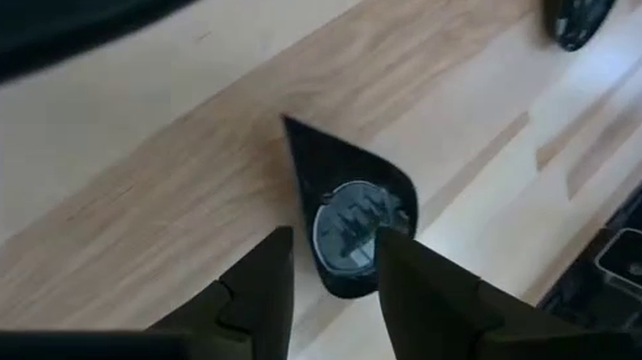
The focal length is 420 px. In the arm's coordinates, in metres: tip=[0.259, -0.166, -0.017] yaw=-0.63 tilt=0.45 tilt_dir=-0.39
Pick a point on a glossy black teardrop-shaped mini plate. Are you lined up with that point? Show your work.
Glossy black teardrop-shaped mini plate: pixel (351, 218)
Where the gripper would land: (272, 201)
Gap right in the image ≈ 0.027 m
Gap up in the image ≈ -0.008 m
Image right, in the arm's axes = (cos(yaw), sin(yaw)) = (cos(-0.63), sin(-0.63)) = (0.808, -0.589)
Image up, in the arm's axes = (-sin(yaw), cos(yaw)) = (0.589, 0.808)
Move = gap right × image right + gap up × image up = 0.027 × (0.808, -0.589) + (-0.008) × (0.589, 0.808) = (0.017, -0.022) m
Goal = tip + move = (0.259, -0.166) + (0.017, -0.022) = (0.276, -0.188) m
Length of the move = √(0.017² + (-0.022)²) = 0.028 m
Lined up (within 0.02 m)? 0.028 ≥ 0.02, so no
